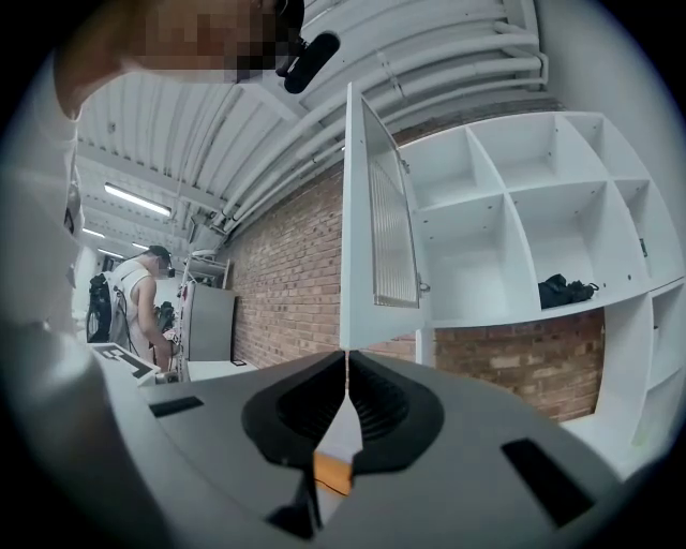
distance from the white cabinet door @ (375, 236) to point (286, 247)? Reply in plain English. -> Taking depth into account, the white cabinet door @ (375, 236) and point (286, 247) are 130.4 centimeters apart.
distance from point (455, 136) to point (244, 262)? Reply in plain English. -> Taking depth into account, point (455, 136) and point (244, 262) are 236.4 centimeters apart.
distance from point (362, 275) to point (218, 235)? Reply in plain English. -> Taking depth into account, point (362, 275) and point (218, 235) are 347.1 centimeters apart.
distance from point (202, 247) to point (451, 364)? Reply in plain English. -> Taking depth into account, point (202, 247) and point (451, 364) are 436.8 centimeters apart.
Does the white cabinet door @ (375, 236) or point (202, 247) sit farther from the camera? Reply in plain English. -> Of the white cabinet door @ (375, 236) and point (202, 247), the one with the larger depth is point (202, 247).
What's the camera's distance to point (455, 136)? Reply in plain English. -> Point (455, 136) has a depth from the camera of 42.5 centimeters.
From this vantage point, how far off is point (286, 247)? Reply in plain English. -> The z-distance from the camera to point (286, 247) is 137.9 centimeters.
